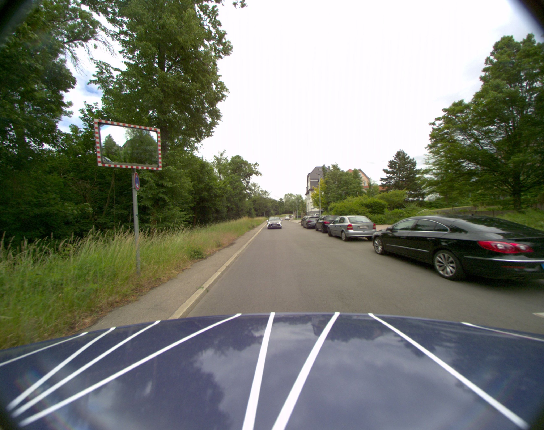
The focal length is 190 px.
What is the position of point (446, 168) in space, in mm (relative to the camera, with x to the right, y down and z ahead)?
(12914, -3616, 14183)

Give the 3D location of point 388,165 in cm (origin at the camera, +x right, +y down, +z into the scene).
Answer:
(2382, -1058, 3943)

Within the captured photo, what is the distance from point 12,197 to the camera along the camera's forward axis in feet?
28.4

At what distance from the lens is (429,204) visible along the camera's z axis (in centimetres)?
4057

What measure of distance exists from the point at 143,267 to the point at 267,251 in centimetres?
530

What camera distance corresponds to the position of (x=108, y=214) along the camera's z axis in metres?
14.9

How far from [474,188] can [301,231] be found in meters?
13.7

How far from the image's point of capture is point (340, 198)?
3734 centimetres

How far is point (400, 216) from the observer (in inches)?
853

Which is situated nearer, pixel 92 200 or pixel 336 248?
pixel 336 248

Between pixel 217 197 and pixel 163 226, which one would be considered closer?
pixel 163 226

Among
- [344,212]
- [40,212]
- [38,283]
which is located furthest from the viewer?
[344,212]

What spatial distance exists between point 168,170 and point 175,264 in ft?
15.2

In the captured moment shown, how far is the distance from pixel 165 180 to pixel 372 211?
862 inches

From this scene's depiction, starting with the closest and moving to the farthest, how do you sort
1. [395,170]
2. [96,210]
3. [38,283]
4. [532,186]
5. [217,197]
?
1. [38,283]
2. [532,186]
3. [96,210]
4. [217,197]
5. [395,170]

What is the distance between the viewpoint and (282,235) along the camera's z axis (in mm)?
15776

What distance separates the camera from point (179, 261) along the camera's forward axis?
540 centimetres

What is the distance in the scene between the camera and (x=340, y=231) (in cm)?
1104

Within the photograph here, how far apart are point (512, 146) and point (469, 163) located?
95.2 inches

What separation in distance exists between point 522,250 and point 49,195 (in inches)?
726

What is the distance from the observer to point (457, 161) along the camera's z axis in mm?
13679

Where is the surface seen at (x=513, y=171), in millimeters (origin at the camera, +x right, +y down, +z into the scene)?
(13270, -2532, 10556)

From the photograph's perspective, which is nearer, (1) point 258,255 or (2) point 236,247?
(1) point 258,255
